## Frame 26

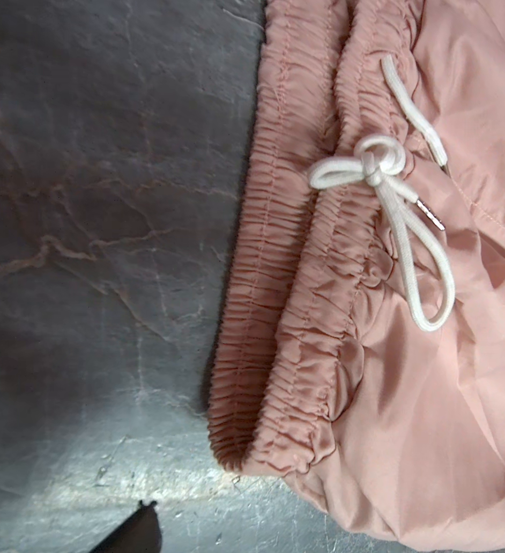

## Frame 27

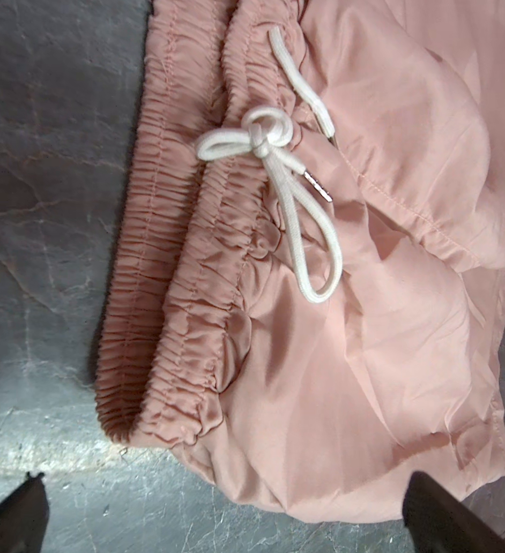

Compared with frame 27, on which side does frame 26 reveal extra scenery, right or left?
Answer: left
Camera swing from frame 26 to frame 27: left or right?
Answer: right
